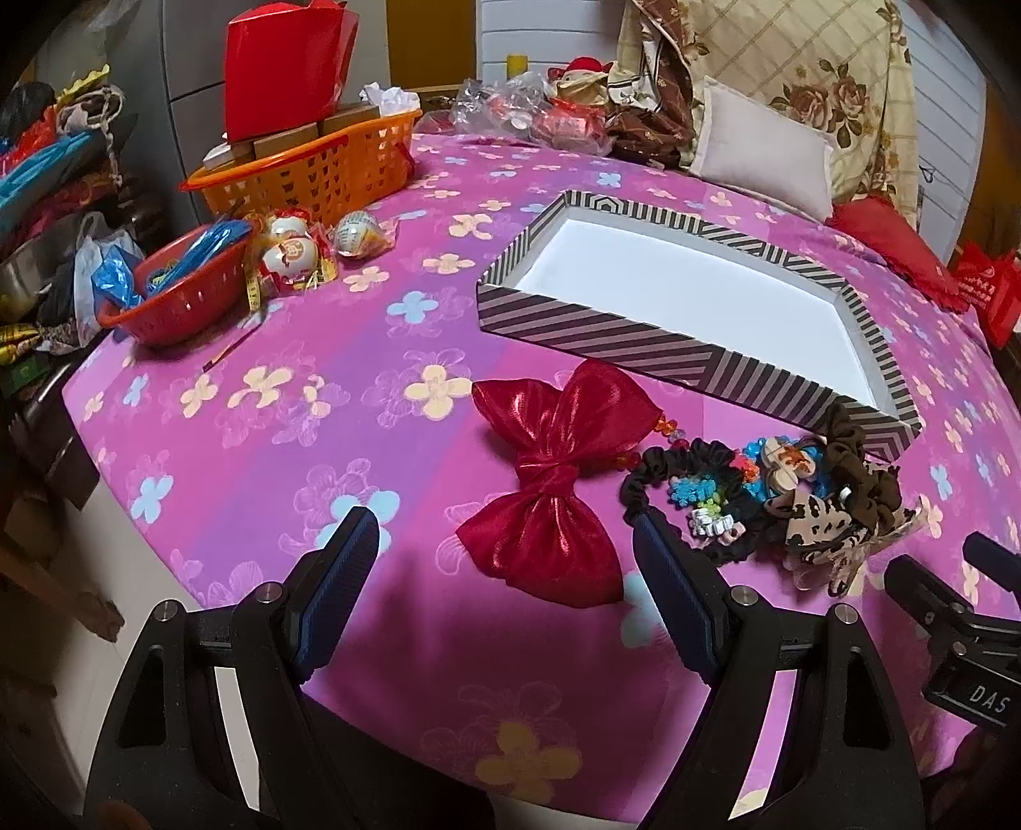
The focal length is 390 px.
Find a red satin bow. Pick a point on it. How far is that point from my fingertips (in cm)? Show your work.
Where the fingertips would meet: at (504, 520), depth ≈ 13.1 cm
Red satin bow: at (556, 479), depth ≈ 16.0 cm
Forward = object depth − fingertip depth = 16.0 − 13.1 = 2.9 cm
Right of the fingertips ≈ 2.1 cm
Down from the fingertips ≈ -0.9 cm
Straight-line distance = √(forward² + right² + down²) = √(2.9² + 2.1² + (-0.9)²) = 3.7 cm
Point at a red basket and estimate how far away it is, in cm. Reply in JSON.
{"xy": [186, 307], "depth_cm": 23.2}
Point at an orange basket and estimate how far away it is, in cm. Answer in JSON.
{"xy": [320, 166], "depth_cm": 32.2}
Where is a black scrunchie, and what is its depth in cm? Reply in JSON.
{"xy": [658, 473], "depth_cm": 17.1}
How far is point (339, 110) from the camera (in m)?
0.374
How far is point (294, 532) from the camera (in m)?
0.165
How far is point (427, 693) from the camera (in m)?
0.122
